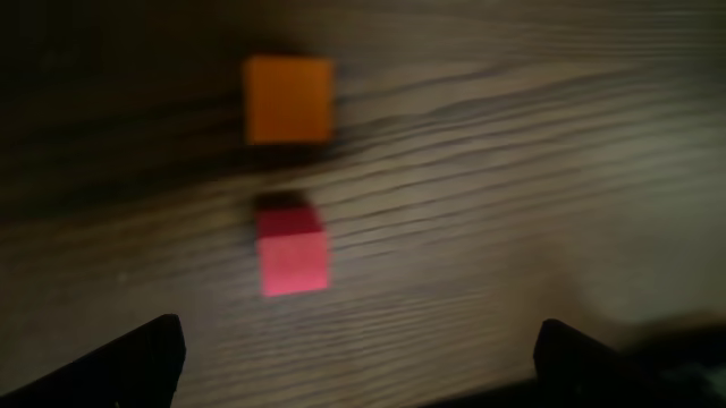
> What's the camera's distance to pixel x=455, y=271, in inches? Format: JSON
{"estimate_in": 7.8}
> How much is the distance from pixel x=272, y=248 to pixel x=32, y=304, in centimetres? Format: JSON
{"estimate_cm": 10.1}
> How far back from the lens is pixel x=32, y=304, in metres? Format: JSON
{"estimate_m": 0.143}
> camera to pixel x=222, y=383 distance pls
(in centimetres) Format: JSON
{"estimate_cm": 18.2}
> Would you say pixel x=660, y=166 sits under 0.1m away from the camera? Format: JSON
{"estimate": false}
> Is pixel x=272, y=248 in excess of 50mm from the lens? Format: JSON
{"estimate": true}
